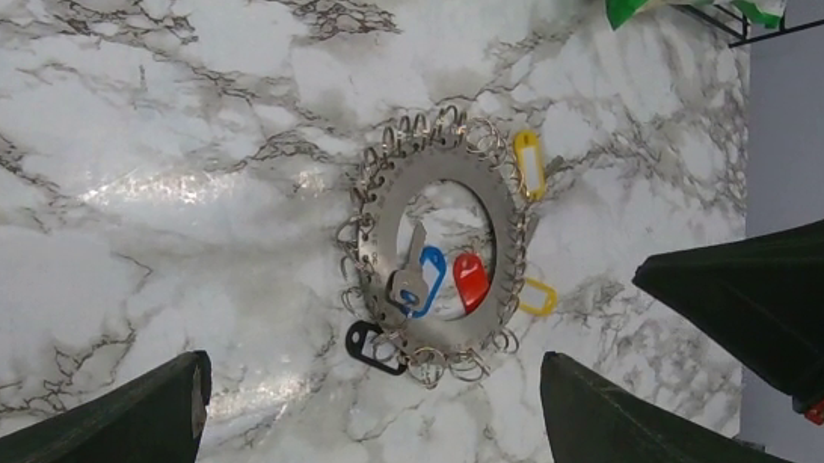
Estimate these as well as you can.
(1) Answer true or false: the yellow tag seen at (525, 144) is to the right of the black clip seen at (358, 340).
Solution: true
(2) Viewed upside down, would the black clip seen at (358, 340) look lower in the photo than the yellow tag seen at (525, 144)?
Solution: no
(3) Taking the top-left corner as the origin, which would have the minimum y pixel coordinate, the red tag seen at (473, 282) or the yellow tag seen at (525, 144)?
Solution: the yellow tag
